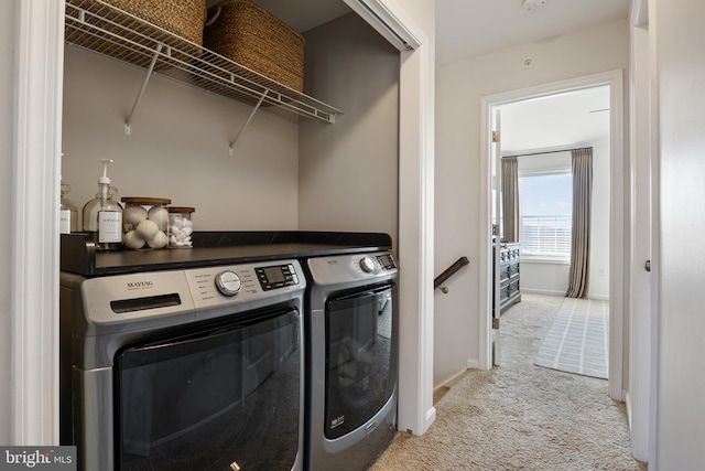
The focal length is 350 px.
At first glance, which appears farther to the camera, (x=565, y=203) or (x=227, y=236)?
(x=565, y=203)

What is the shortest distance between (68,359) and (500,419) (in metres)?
1.97

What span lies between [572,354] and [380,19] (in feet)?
9.88

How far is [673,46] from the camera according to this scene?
82cm

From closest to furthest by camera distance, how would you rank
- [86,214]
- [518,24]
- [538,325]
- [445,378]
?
[86,214], [518,24], [445,378], [538,325]

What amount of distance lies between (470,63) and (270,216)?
200 cm

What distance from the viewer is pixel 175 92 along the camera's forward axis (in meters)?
1.59

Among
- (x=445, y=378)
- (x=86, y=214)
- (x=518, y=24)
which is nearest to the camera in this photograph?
(x=86, y=214)

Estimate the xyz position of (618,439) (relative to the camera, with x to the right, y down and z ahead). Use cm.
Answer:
(130, 100, 173)

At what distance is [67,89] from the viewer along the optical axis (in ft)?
4.15

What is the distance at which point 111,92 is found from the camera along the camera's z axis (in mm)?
1386

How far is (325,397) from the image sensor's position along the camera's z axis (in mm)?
1270

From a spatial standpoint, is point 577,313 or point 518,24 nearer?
point 518,24

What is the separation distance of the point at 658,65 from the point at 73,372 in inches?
64.1

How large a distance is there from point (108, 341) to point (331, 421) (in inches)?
33.7

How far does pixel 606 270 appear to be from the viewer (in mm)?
5523

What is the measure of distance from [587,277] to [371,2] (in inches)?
230

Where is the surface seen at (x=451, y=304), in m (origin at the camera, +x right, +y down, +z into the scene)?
(0.78, 0.55, 2.79)

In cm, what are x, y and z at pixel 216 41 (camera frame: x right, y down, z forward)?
(-58, -83, 152)

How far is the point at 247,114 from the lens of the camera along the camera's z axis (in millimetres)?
1901

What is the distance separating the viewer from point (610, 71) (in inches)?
88.6

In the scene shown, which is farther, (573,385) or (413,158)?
(573,385)

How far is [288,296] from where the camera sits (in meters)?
1.10
